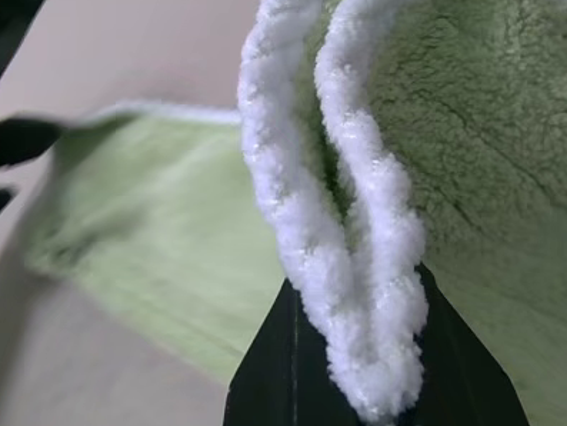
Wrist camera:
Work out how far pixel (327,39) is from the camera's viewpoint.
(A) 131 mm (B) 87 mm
B
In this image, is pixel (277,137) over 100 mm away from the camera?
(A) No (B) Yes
A
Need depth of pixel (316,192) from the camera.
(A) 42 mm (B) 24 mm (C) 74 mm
C
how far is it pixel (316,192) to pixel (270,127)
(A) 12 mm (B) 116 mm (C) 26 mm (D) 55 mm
A
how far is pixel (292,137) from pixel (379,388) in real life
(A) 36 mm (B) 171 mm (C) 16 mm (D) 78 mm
A
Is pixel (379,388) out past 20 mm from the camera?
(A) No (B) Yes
B
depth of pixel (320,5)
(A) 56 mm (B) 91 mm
B
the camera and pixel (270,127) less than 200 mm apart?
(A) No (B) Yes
B
